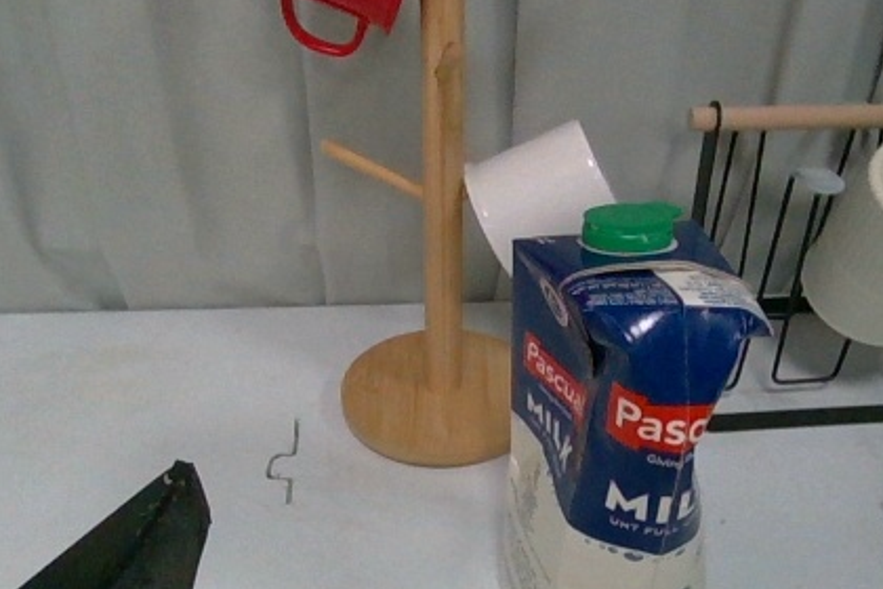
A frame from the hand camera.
### How far off is the small white mug seen at 535,190 from the hand's fingertips?
33.0 cm in a straight line.

### Relative to my fingertips, how far to the side is the carton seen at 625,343?
4.0 cm right, roughly.

### How much left-right adjustment before the fingers are lined up with the round green cap?
My estimate is 4.6 cm right.

### Along the approach axis, how far is the round green cap ahead of the jaws?
It's 16.8 cm.

